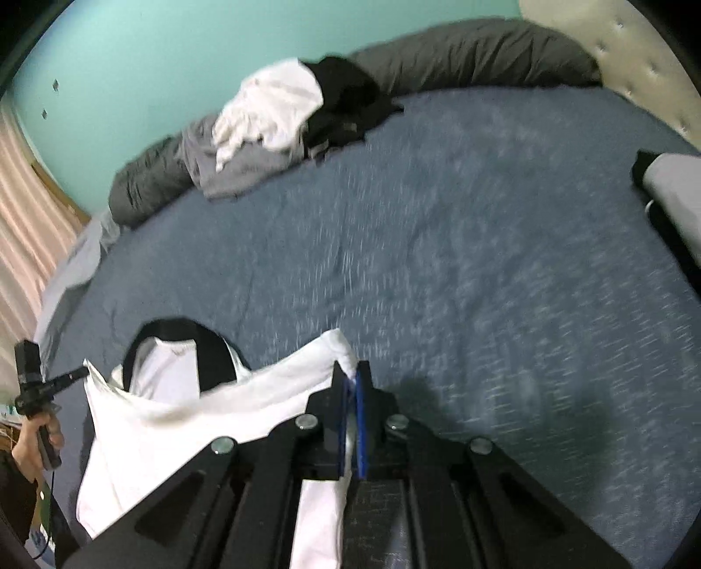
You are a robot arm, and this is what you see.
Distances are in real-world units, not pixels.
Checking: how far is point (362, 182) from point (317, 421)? Around 34.7 centimetres.
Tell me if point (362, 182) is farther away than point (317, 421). Yes.
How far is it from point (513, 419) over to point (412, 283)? Around 13.9 centimetres.
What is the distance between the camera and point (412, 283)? Around 23.0 centimetres.
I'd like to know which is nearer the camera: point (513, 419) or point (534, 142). Point (513, 419).
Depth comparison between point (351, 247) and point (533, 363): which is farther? Point (351, 247).
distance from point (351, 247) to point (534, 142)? Around 33.0 centimetres.
